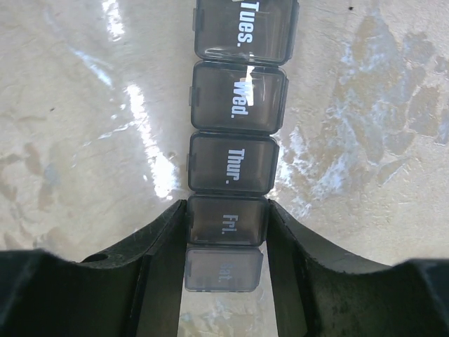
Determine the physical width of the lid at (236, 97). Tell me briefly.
About 2.7 centimeters.

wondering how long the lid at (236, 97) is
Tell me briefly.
It's about 3.9 centimeters long.

